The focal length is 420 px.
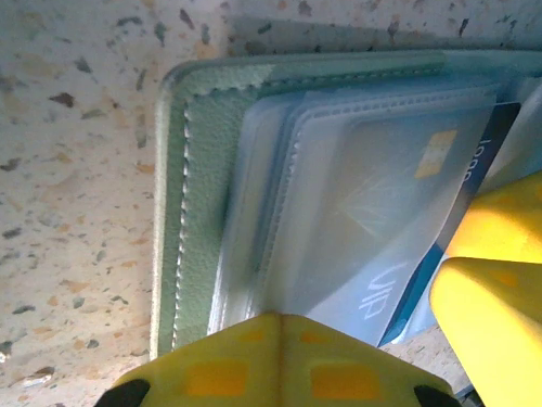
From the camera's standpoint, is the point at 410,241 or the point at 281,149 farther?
the point at 410,241

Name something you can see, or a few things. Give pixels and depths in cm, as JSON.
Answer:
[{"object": "grey-green stitched fold-out card holder", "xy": [199, 173], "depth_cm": 6.4}]

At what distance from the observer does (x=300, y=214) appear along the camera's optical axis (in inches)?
2.99

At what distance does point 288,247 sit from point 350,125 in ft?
0.084

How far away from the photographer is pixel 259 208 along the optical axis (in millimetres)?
71

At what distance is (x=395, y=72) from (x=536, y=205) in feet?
0.209

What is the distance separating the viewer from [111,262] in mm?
73

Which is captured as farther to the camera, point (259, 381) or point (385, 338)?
point (385, 338)

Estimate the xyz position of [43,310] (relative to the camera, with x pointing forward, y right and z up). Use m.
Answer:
(0.071, -0.038, -0.018)

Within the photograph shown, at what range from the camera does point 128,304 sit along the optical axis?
81 mm

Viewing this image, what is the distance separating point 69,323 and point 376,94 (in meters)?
0.067

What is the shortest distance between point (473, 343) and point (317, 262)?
0.041 m

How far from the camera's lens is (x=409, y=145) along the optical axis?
0.268 feet

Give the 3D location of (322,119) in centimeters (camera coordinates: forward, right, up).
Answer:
(6.5, 0.8, 1.3)

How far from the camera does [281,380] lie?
0.066m

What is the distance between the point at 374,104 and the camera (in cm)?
7.0

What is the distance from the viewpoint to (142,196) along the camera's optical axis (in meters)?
0.068

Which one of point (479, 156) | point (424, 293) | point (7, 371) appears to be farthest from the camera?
point (424, 293)
